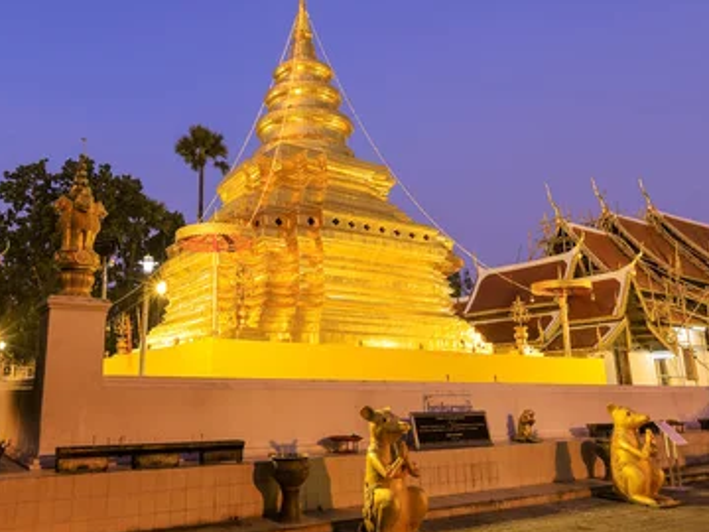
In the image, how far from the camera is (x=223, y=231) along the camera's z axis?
13.5 m

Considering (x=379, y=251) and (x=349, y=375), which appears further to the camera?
(x=379, y=251)

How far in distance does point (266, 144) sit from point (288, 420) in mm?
10935

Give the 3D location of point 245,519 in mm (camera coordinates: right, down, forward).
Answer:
(-1351, 3068, 7922)

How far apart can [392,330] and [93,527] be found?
362 inches

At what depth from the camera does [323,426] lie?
32.8ft

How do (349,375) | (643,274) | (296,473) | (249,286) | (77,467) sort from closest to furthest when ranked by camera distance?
(77,467), (296,473), (349,375), (249,286), (643,274)

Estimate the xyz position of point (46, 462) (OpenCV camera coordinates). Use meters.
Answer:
(-3.57, 2.26, 7.24)

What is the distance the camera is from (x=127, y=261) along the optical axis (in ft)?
113

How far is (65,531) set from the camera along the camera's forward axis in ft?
21.6

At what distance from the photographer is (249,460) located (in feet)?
29.5

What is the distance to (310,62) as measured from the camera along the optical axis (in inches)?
781

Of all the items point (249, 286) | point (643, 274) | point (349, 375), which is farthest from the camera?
point (643, 274)

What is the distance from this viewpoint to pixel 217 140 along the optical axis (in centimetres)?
4192

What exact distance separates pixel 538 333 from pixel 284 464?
19704 millimetres

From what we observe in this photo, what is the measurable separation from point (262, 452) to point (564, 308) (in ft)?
39.9

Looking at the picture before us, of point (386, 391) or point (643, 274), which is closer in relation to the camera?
point (386, 391)

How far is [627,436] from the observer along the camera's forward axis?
10600mm

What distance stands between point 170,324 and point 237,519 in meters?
9.05

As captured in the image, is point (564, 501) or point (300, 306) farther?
point (300, 306)

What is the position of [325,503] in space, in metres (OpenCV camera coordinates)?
(-0.41, 3.12, 8.70)

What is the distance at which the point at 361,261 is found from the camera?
15.7m

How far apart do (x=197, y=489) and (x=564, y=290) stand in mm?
14653
